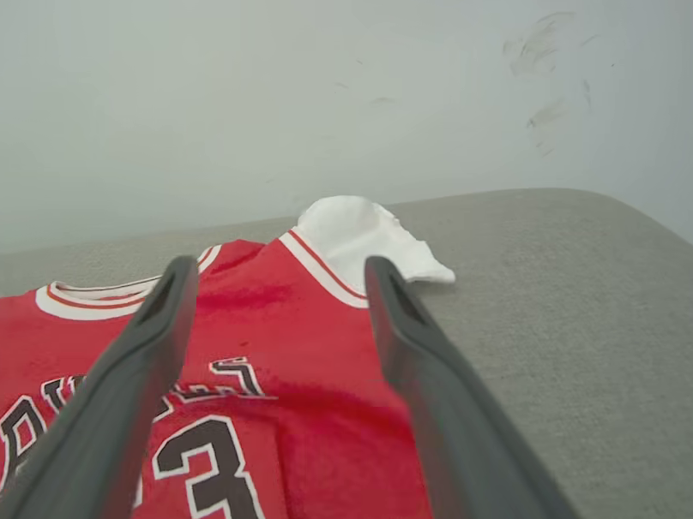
**Question:** Judging by depth only, is the spot at (217, 48) nearer to the viewer than the spot at (352, 430)?
**Answer:** No

**Question:** Please estimate how far the spot at (332, 128) lies from the spot at (217, 48). Give it in centimetres. Roughly is fine.
**Answer:** 17 cm

**Question:** Can you tell how far the spot at (176, 178) is from the camera in centimetres? Roughly is fine.
**Answer:** 56 cm

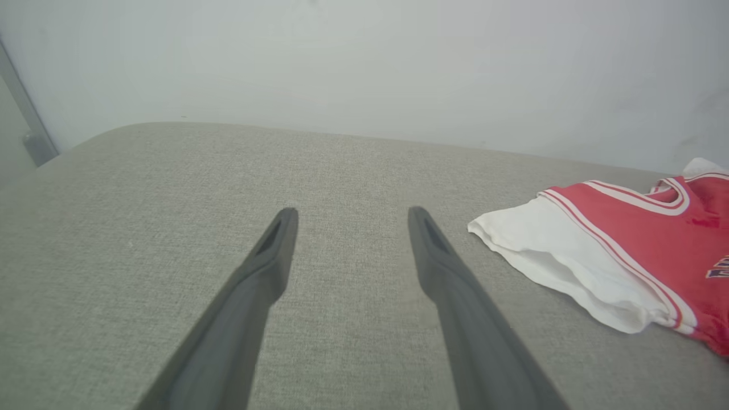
**Question:** Judging by depth only, is the spot at (341, 216) nearer to the viewer than the spot at (273, 115)?
**Answer:** Yes

**Question:** Please estimate how far the spot at (364, 163) lies from the spot at (420, 352). Give it in centimetres. Roughly is fine.
**Answer:** 22 cm

**Question:** Can you tell how far the spot at (514, 251) is from the camera in centimetres? Roughly is fine.
**Answer:** 23 cm

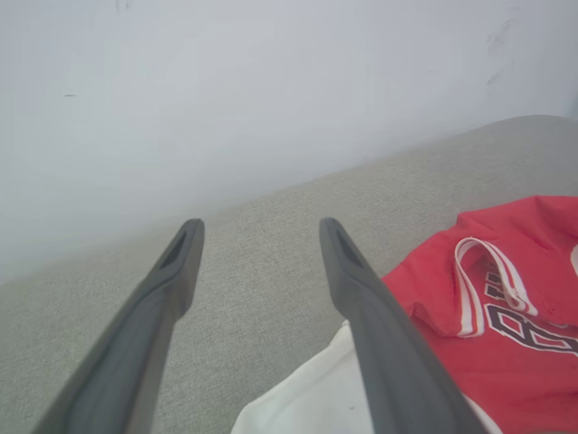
**Question:** Judging by depth only, is the spot at (254, 408) nearer to the viewer than the spot at (401, 126)?
**Answer:** Yes

**Question:** Please estimate how far the spot at (401, 126) lies from the spot at (17, 311). Give it in centimetres. Roughly is fine.
**Answer:** 71 cm

**Question:** Can you tell how far the spot at (17, 311) is from the camera in centimetres? Roughly is fine.
**Answer:** 29 cm

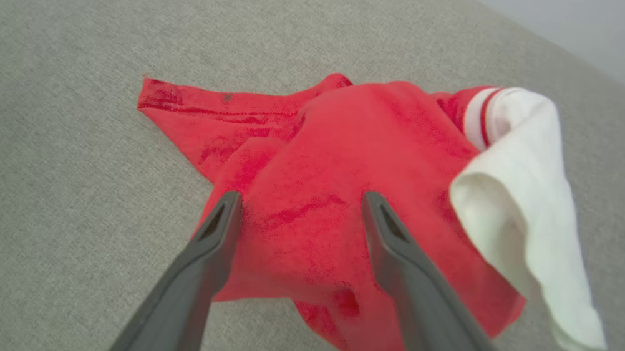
**Question:** Judging by depth only, is the spot at (493, 22) nearer to the viewer than the spot at (152, 128)?
**Answer:** No

**Question:** Please estimate how far the spot at (175, 23) lies from the spot at (29, 164). Give it in centimetres. Roughly is fine.
**Answer:** 14 cm

**Question:** Can you tell how far the spot at (29, 164) is from the camera in centimetres? Roughly is fine.
**Answer:** 18 cm

